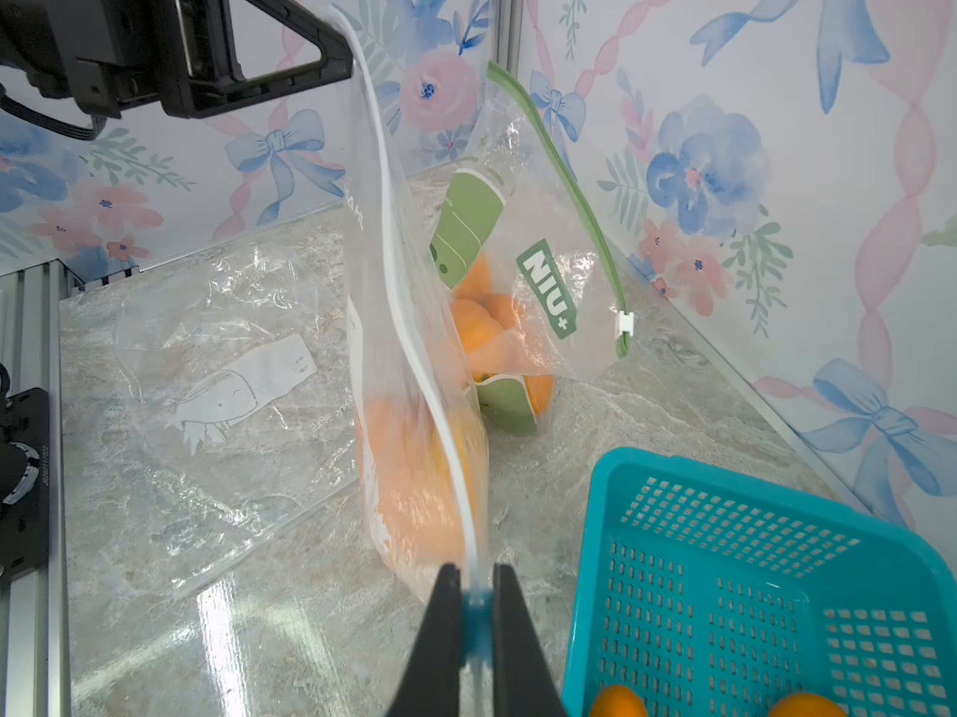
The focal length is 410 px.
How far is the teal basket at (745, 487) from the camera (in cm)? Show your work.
Real span ≈ 28.2 cm
Opposite edges: (579, 582), (955, 582)
Span in the image = 955 − 579 = 376 px
Distance from the camera = focal length × real span ÷ span in the image = 410 × 28.2 ÷ 376 = 30.8 cm
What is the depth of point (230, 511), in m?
0.411
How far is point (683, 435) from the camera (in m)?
0.469
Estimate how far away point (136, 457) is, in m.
0.437
